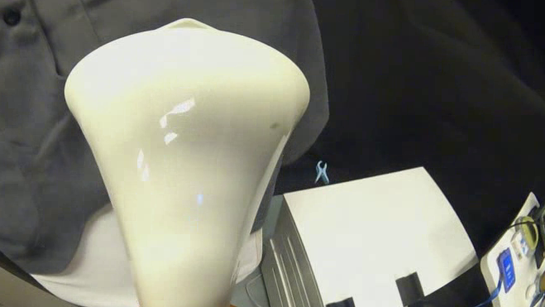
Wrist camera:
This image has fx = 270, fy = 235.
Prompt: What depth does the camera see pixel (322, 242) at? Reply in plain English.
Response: Approximately 60.4 centimetres.

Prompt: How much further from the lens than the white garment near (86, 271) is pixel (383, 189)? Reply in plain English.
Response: 55.5 centimetres behind.

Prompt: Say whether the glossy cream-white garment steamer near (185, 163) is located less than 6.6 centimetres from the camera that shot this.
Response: no

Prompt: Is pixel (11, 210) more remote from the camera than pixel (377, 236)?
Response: no

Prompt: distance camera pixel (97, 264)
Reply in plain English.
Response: Roughly 22.7 centimetres from the viewpoint.

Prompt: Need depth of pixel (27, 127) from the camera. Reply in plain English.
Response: 14.5 centimetres, roughly.

